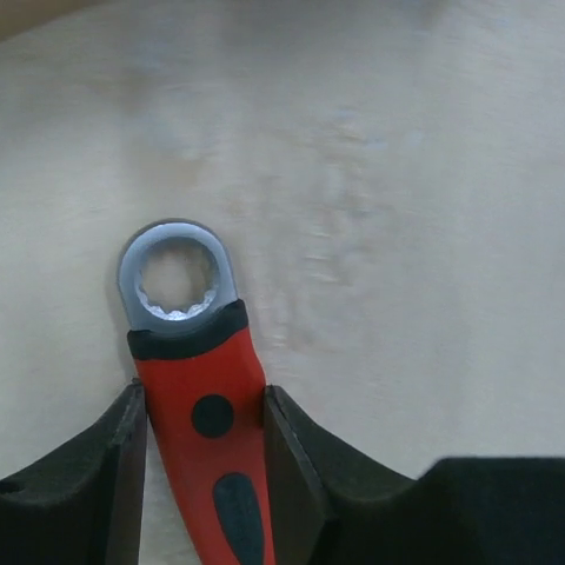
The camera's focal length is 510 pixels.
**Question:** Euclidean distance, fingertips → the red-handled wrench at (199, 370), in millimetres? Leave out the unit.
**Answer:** 7

